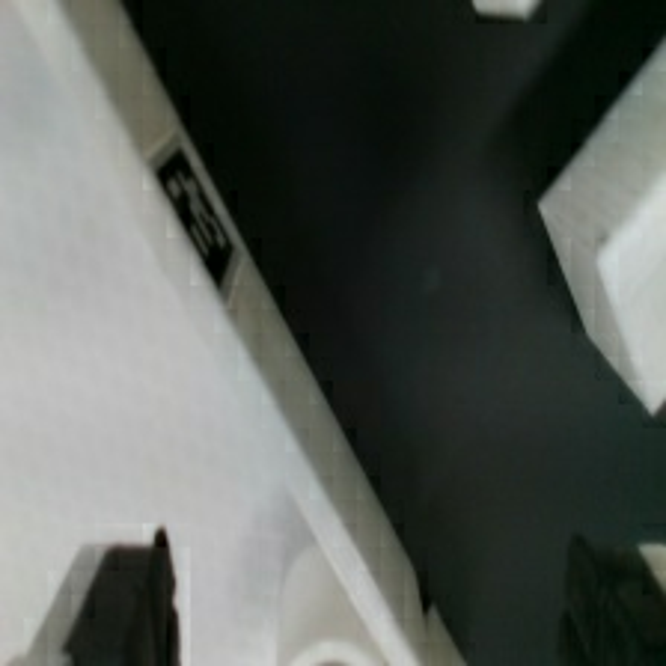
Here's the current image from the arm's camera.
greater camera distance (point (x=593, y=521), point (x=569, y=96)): point (x=593, y=521)
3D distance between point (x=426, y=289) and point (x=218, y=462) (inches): 2.8
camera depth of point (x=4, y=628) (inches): 6.1
